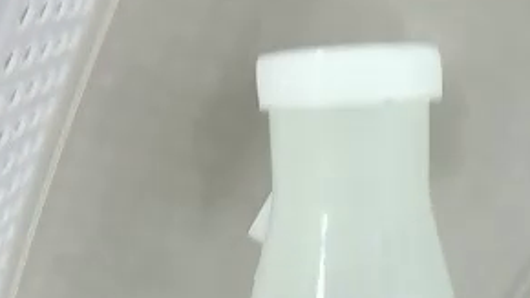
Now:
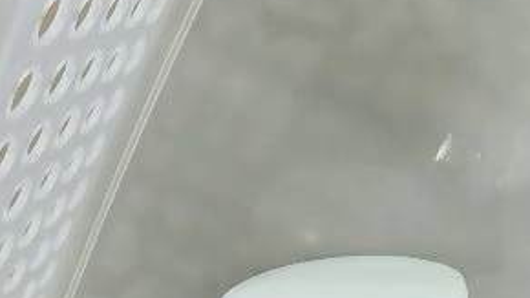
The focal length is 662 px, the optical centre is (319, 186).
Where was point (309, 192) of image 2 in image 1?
[266, 10]
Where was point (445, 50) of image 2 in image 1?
out of view
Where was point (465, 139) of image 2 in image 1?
out of view
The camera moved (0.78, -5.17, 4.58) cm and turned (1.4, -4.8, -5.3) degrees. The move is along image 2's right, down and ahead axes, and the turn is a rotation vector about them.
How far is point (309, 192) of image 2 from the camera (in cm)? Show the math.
In image 1: (266, 10)
Lens distortion: small
Corrected for the turn = (266, 10) rotated by (-1.4, 4.8, 5.3) degrees = (337, 26)
Parallax in y = 26 - 192 = -166 px
Pixels from centre = 26 - 186 = -160 px
Depth = (focal length * move down - pixels from centre * move ahead) / parallax = (662 * (-5.17) - (-160) * 4.58) / (-166) = (-3422.54 - (-732.8)) / (-166) = -2689.74 / (-166) = 16.2 cm
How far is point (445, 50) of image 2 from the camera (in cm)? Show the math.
In image 1: out of view, so can't triangulate
Depth by eye ≈ 14.5 cm
